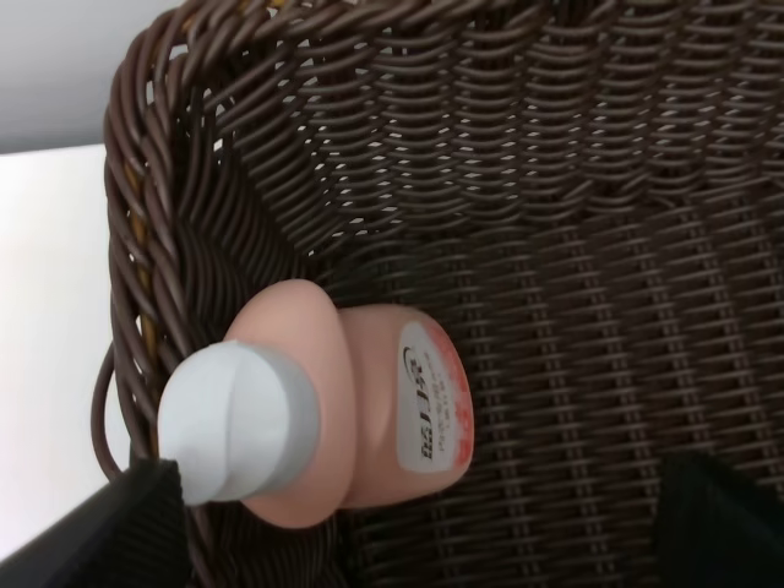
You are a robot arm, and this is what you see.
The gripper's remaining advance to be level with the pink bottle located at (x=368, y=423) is 39mm.
